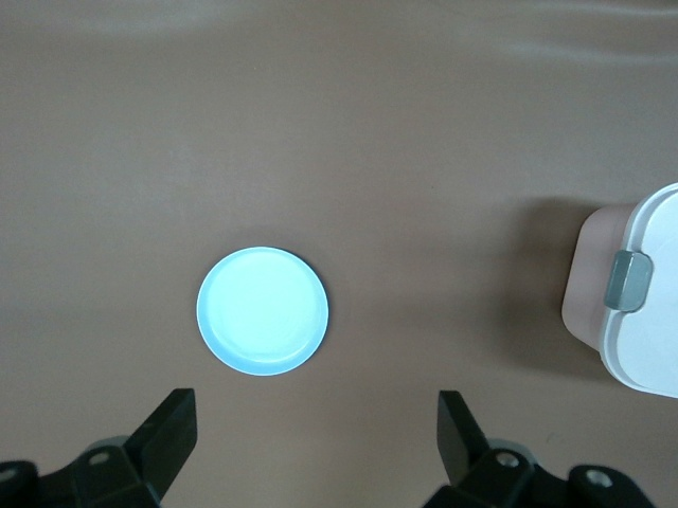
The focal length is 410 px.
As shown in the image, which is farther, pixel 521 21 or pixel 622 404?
pixel 622 404

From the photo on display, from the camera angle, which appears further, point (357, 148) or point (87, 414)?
point (87, 414)

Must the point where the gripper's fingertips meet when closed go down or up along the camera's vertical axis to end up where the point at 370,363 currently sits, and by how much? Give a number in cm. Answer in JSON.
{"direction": "down", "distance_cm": 9.3}

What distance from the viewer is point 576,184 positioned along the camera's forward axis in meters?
0.581

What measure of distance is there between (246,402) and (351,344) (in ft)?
0.594

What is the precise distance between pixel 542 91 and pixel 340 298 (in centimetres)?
40.6

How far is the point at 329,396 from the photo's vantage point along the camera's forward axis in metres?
0.613

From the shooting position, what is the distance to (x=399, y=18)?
55.6 centimetres

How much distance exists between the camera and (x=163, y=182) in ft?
1.898

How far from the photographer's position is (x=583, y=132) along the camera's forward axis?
0.573 meters

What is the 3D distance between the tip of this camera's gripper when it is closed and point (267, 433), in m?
0.508

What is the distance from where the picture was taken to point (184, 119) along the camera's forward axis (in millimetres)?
569

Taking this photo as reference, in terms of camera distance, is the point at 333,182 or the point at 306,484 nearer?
the point at 333,182

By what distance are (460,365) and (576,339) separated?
0.177m

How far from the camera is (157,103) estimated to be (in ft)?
1.860

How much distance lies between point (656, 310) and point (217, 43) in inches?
24.94

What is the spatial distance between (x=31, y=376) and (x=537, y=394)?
760 millimetres

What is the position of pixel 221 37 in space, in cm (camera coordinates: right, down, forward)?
(-16.5, -30.3, 55.8)

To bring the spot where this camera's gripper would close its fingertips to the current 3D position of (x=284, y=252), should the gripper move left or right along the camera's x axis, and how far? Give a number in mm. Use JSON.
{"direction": "left", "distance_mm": 70}

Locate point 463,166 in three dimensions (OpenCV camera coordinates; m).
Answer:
(0.171, -0.130, 0.578)

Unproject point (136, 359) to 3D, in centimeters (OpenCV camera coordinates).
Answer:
(-30.6, 15.0, 60.6)

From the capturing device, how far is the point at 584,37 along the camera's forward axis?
0.558 meters

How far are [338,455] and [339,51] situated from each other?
0.588 metres

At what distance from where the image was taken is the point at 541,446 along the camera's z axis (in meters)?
0.623

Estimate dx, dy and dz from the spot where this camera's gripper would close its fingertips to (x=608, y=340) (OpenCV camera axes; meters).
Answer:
(0.307, 0.029, 0.290)
